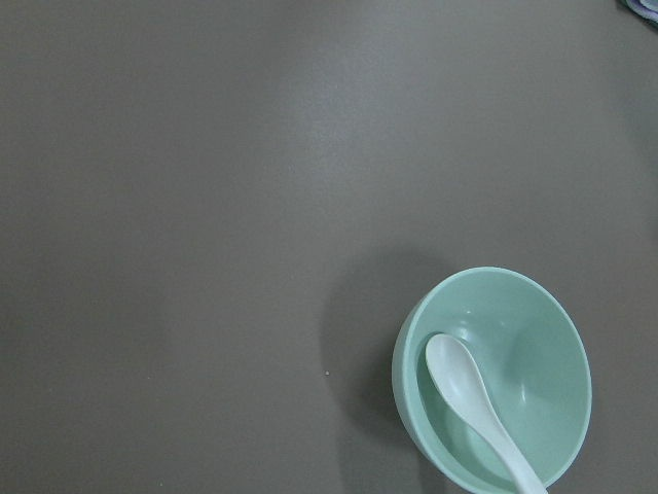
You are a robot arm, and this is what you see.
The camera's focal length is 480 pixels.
In this picture, how far from the camera is the spot at (x=245, y=268) (inches)? Digits only. -> 12.0
The spot at (x=261, y=202) — depth (inches)? Digits only. -> 12.6
Measure how far the spot at (x=538, y=120) and the spot at (x=35, y=345) are from each other. I need it in inches. Digits only. -> 16.3
